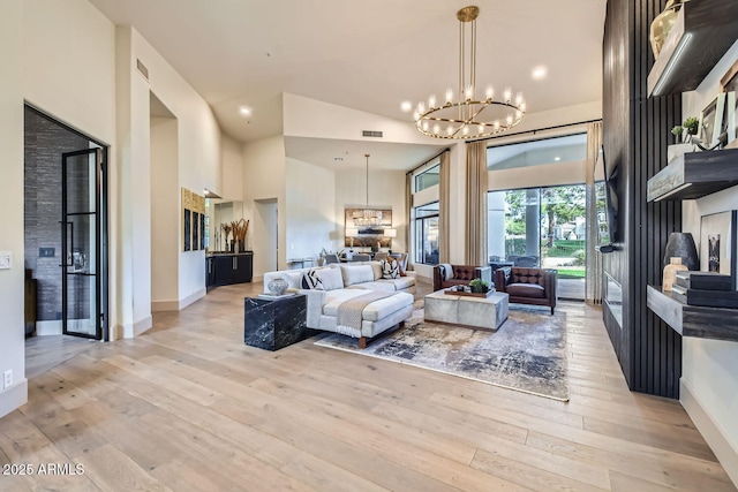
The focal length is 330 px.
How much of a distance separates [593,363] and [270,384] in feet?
10.9

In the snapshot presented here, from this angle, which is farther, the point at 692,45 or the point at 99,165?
the point at 99,165

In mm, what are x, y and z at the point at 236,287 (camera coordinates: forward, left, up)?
(8930, 3587, -1128)

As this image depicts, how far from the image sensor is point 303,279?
475 centimetres

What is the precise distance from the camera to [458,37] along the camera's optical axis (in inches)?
184

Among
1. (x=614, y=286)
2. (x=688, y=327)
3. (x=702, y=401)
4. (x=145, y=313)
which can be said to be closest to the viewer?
(x=688, y=327)

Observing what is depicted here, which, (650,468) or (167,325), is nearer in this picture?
(650,468)

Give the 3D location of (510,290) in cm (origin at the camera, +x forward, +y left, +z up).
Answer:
(615, -264, -84)

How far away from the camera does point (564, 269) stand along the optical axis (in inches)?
286

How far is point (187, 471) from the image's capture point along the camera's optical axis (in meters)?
1.83

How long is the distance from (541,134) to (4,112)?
820cm

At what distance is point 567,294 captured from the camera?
7.14m

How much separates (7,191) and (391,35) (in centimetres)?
451

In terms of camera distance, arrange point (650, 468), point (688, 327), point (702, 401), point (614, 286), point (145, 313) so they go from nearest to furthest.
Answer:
point (688, 327)
point (650, 468)
point (702, 401)
point (614, 286)
point (145, 313)

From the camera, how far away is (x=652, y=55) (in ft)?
9.11

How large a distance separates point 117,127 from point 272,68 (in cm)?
256

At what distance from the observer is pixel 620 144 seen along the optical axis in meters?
3.32

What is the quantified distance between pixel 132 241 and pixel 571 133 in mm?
8236

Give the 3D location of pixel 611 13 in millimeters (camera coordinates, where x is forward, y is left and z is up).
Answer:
(3820, -2821, 2707)

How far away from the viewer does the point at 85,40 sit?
3.80 m

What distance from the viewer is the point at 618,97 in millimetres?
3455

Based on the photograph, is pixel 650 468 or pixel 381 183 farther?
pixel 381 183

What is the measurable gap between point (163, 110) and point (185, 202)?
163 cm
